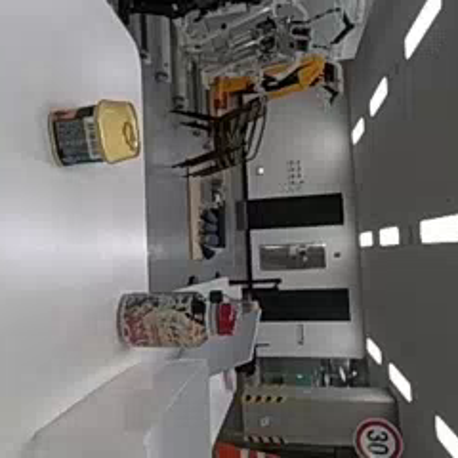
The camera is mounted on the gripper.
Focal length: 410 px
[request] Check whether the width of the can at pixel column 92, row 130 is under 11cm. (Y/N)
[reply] Y.
